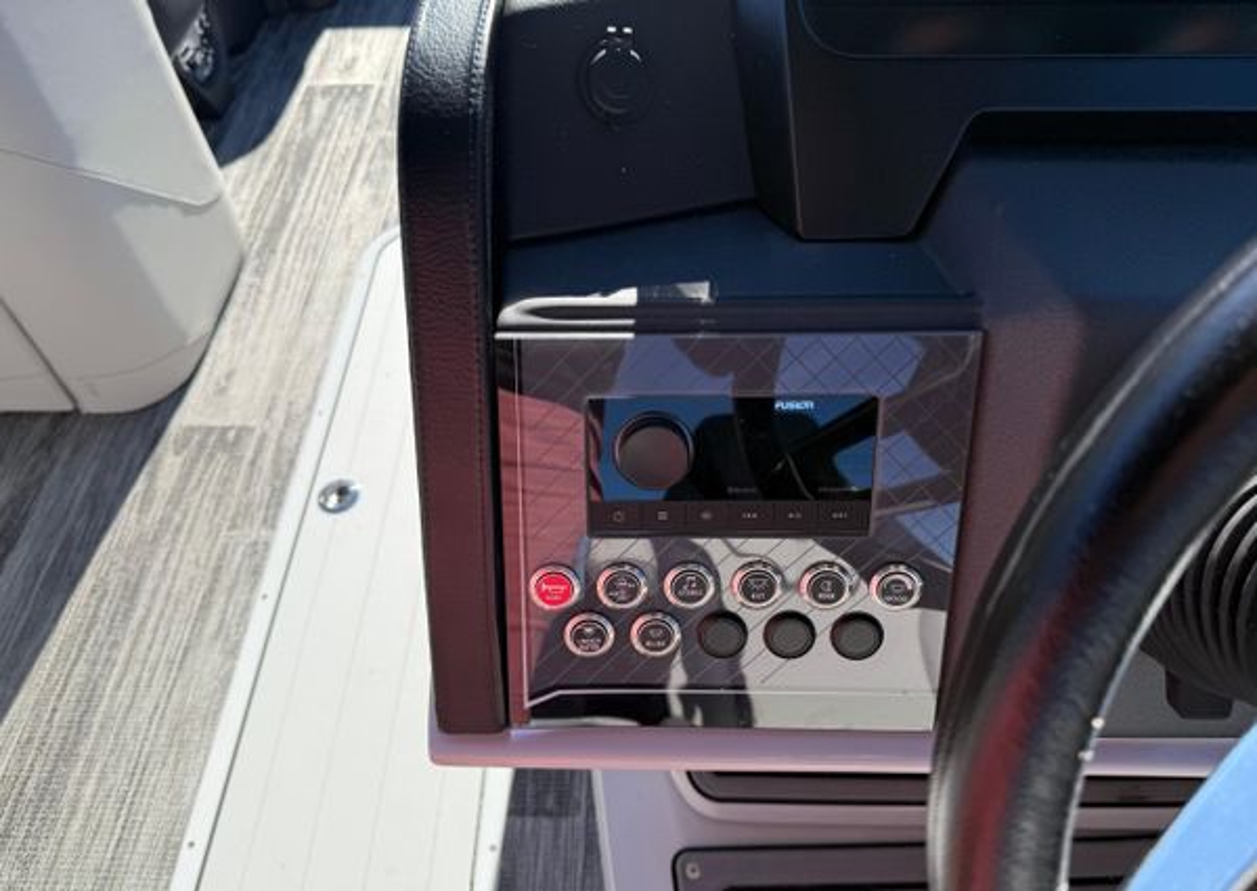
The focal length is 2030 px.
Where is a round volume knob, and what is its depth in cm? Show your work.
Location: (654, 451)
Edge pixels: (616, 449), (692, 453)
Apparent size = sqrt((692 - 616)^2 + (453 - 449)^2) = 76 px
Physical size ≈ 4.4 cm
Depth = focal length * physical size / apparent size = 2030 * 4.4 / 76 = 117.5 cm
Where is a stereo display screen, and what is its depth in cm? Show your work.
Location: (732, 464)
Edge pixels: (589, 466), (874, 462)
Apparent size = sqrt((874 - 589)^2 + (466 - 462)^2) = 285 px
Physical size ≈ 16.6 cm
Depth = focal length * physical size / apparent size = 2030 * 16.6 / 285 = 118.2 cm
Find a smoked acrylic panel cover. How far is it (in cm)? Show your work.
Location: (755, 671)
Edge pixels: (508, 558), (960, 500)
Apparent size = sqrt((960 - 508)^2 + (558 - 500)^2) = 456 px
Physical size ≈ 27.0 cm
Depth = focal length * physical size / apparent size = 2030 * 27.0 / 456 = 120.2 cm
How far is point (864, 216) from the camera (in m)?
1.186
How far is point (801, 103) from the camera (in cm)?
116.8
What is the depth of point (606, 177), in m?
1.213
